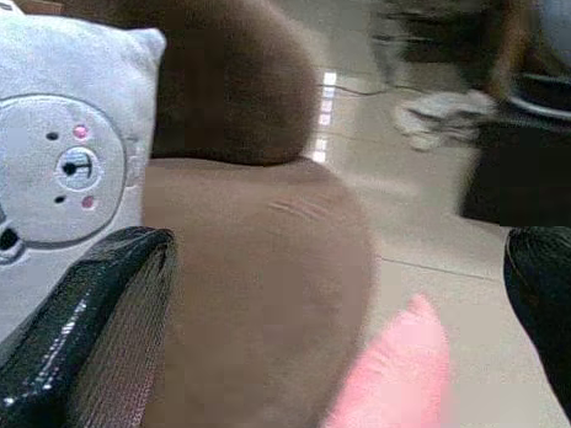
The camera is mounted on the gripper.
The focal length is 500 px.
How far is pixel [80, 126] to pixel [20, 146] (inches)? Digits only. 1.5
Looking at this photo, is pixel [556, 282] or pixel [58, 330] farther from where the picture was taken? pixel [556, 282]
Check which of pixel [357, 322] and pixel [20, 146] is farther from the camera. pixel [357, 322]
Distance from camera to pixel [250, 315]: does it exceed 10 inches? yep
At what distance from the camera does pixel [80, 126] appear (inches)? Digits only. 11.9
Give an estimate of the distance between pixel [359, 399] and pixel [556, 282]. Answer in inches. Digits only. 19.7
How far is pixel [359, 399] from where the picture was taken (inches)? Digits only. 21.5
